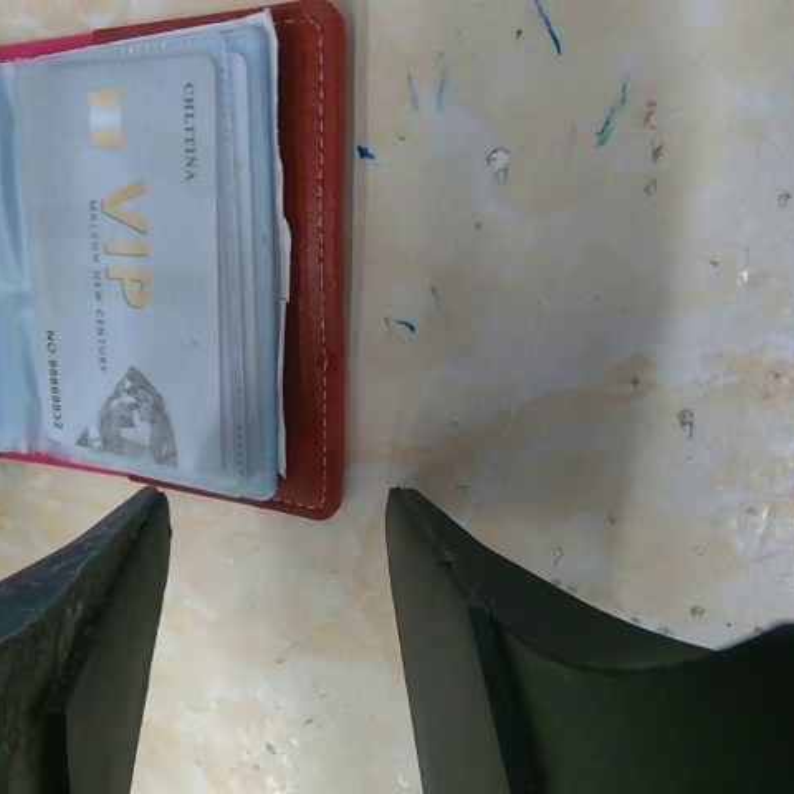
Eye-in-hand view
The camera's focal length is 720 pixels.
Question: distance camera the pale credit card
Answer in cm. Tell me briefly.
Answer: I'd say 14.7 centimetres.

